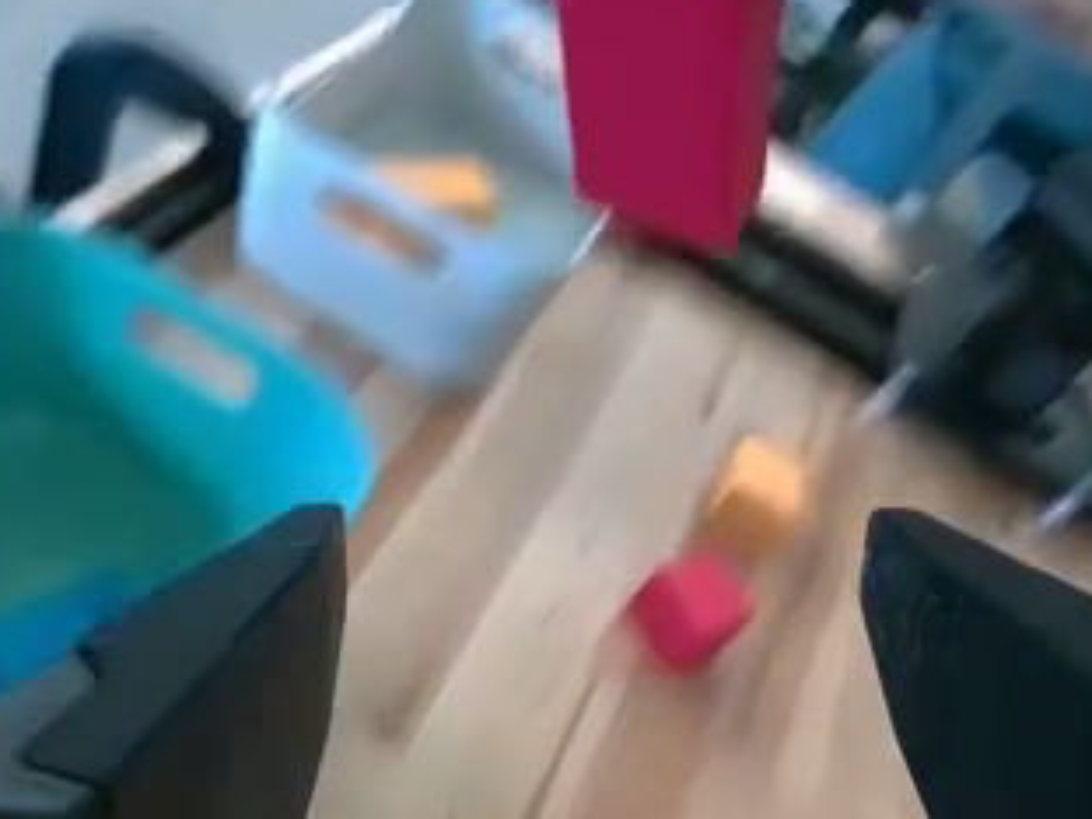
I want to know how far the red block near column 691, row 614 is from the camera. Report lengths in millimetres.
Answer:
I'd say 401 mm.
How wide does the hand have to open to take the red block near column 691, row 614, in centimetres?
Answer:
About 3.9 cm across.
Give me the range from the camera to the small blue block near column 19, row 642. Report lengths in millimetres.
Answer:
Roughly 300 mm.
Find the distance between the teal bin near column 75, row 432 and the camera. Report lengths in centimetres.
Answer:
The camera is 37.5 cm from the teal bin near column 75, row 432.
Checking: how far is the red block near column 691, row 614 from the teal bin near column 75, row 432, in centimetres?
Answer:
My estimate is 22.0 cm.
